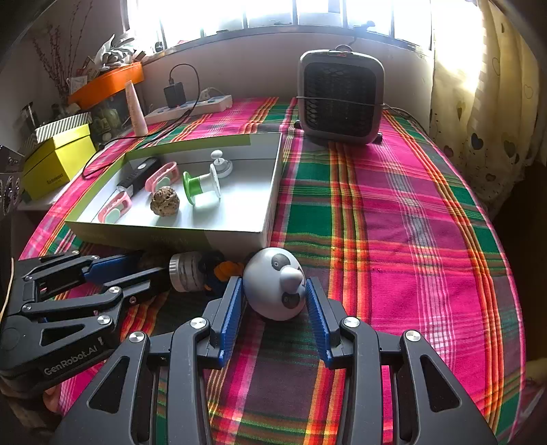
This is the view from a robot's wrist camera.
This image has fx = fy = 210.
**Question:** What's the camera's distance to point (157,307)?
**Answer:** 129 mm

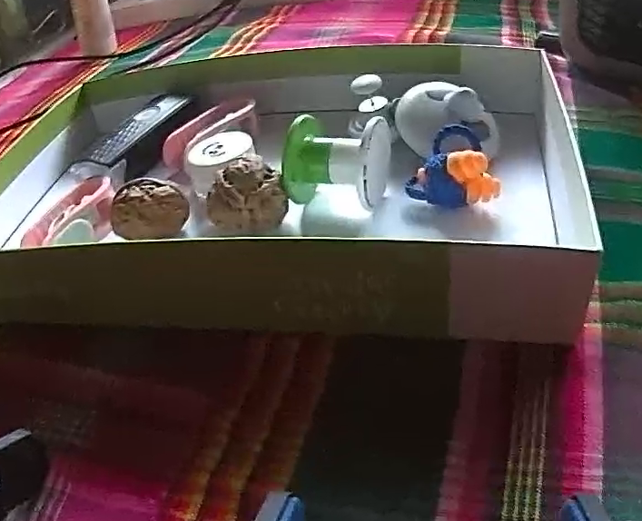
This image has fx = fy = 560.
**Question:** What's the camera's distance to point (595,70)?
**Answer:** 281 mm

